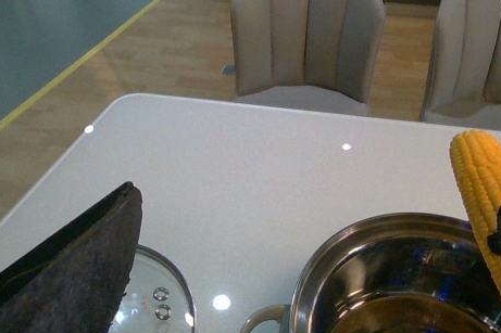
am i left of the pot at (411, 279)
Yes
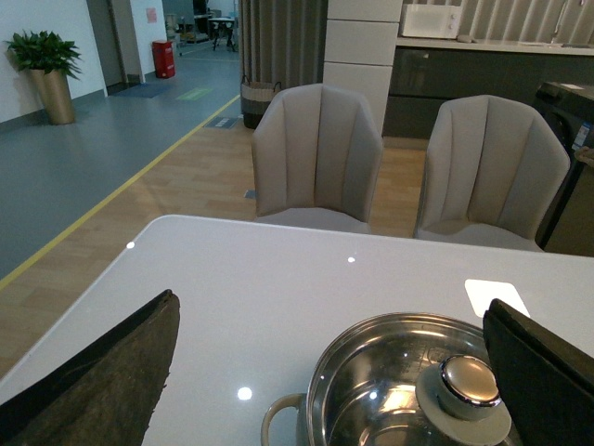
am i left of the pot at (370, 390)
Yes
